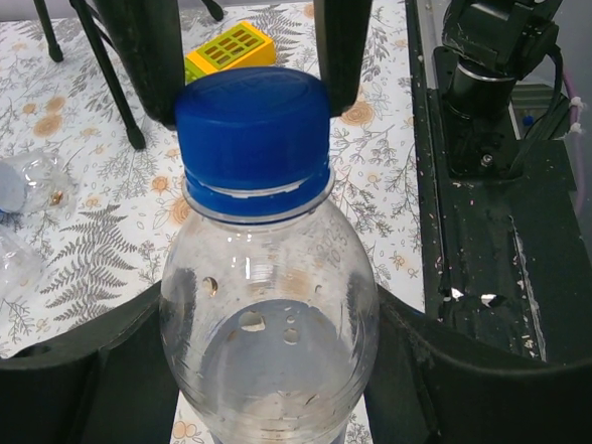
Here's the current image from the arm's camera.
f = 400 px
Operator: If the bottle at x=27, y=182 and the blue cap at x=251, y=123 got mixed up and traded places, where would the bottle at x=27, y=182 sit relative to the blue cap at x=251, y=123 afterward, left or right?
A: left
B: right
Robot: B
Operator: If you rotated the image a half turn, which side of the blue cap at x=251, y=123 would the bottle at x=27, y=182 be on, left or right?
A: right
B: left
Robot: A
